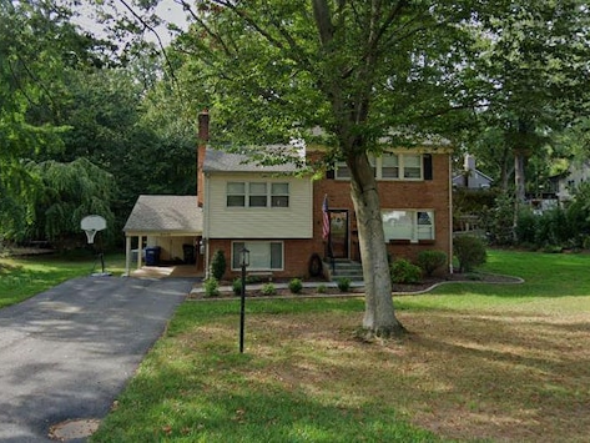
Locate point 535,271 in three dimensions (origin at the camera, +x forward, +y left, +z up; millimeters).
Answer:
(21617, -10719, -2219)

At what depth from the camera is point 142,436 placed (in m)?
4.71

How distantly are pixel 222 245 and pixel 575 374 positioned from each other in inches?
570

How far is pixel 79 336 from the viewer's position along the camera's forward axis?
32.3 feet

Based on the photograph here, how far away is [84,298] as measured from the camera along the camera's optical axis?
15351mm

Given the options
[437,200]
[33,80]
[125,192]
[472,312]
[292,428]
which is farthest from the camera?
[125,192]

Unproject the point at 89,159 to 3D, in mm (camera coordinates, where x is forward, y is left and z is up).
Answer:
(36675, 14998, 4556)

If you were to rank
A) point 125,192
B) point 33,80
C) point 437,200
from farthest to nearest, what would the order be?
point 125,192 → point 437,200 → point 33,80

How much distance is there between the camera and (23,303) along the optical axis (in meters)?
14.5

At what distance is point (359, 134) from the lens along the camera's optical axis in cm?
850

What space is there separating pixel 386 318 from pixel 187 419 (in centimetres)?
490

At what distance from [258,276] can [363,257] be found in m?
9.94

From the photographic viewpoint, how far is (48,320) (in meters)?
11.8

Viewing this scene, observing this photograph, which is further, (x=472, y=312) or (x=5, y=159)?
(x=5, y=159)

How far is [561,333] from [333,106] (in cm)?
625

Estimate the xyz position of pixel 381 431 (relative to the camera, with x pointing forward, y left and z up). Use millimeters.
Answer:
(4773, -838, -2035)

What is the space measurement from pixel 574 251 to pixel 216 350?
28.0 metres

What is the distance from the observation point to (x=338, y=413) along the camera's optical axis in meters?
5.31

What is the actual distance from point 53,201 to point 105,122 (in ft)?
32.4

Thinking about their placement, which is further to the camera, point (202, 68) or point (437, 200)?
point (437, 200)

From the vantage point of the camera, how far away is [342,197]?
19.7 meters

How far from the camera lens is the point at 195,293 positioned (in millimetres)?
16115

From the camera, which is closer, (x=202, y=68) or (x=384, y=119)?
(x=384, y=119)
